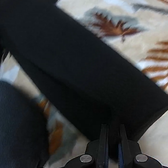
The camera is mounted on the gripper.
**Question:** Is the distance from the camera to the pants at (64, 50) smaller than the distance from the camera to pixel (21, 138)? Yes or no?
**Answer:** No.

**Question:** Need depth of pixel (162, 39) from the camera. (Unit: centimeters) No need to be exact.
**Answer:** 21 centimeters.

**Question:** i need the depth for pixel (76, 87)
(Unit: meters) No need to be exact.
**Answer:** 0.17 meters.

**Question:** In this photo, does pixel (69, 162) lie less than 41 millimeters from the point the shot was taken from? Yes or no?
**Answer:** No.

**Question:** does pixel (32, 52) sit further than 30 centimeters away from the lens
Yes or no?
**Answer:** No.

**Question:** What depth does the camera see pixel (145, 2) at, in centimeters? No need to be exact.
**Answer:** 33 centimeters.

